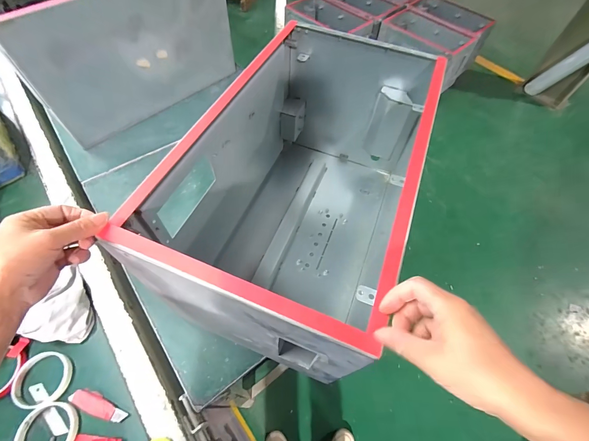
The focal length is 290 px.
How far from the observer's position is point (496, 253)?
1454 mm

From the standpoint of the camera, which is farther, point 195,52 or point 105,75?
point 195,52

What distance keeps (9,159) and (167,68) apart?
446 mm

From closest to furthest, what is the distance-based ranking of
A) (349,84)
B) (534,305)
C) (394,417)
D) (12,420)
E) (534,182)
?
(12,420) → (349,84) → (394,417) → (534,305) → (534,182)

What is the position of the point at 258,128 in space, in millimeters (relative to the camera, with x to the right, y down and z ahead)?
(-73, -186, 593)

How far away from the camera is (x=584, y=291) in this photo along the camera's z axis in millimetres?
1390

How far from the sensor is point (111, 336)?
53.1 centimetres

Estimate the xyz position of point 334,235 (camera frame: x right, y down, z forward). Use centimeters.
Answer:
(9.2, 3.5, 67.5)

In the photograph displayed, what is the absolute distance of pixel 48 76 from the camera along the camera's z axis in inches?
25.10

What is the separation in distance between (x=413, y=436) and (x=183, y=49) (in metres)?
1.436

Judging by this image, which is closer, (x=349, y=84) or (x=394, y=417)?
(x=349, y=84)

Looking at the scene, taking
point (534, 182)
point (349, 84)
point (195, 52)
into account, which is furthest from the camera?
point (534, 182)

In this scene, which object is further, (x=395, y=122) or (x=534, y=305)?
(x=534, y=305)

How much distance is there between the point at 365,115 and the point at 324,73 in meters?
0.135

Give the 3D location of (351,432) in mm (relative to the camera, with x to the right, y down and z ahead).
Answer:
(207, 773, 1068)

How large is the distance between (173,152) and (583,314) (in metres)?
1.821

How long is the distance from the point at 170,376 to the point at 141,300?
16.2 cm

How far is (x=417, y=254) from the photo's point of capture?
58.75 inches

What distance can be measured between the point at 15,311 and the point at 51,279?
0.040m

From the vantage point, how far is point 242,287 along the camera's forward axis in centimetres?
27.7

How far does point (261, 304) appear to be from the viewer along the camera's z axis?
27.6 centimetres

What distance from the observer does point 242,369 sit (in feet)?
1.723

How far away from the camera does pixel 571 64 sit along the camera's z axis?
1.920 m
